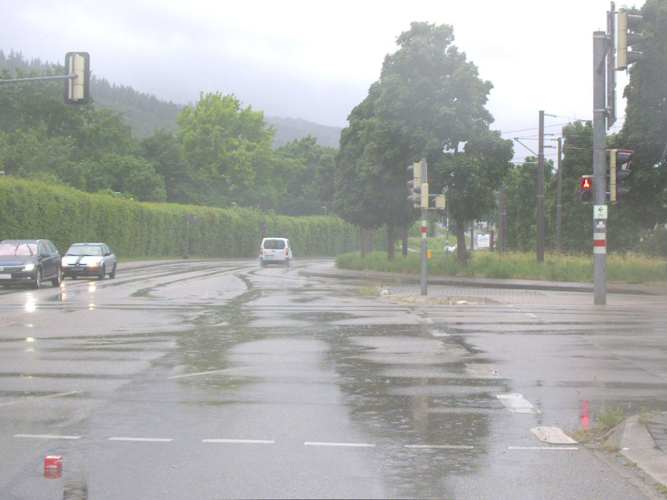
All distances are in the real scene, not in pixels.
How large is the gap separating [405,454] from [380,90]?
182 ft

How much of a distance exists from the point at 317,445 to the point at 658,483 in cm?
251

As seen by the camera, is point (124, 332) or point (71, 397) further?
point (124, 332)

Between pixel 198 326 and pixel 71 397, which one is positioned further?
pixel 198 326

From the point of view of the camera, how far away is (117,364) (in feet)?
52.7

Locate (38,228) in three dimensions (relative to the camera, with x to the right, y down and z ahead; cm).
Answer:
(-1329, -95, 6435)

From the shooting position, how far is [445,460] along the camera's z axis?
944 centimetres

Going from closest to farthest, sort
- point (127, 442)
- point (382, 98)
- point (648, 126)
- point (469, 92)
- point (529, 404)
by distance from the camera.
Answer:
point (127, 442), point (529, 404), point (648, 126), point (469, 92), point (382, 98)

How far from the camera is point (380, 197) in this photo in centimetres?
6351

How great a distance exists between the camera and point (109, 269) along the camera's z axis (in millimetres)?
52139

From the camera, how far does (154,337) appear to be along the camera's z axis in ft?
66.9

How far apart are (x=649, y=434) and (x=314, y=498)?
303 cm

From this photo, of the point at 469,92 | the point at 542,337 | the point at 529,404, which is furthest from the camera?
the point at 469,92

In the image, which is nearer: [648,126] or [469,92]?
[648,126]

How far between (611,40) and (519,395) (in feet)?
64.7

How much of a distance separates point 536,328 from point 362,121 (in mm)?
42597

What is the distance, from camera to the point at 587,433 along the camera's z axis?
10449 millimetres

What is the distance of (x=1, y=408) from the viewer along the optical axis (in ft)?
39.6

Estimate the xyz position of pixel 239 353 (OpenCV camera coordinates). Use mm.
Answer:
(-1162, 1273, 17646)

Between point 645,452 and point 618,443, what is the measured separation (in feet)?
1.81

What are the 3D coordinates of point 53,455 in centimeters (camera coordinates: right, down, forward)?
(-186, 135, 945)

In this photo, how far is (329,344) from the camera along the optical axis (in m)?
19.0

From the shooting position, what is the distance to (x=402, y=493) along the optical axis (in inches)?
327
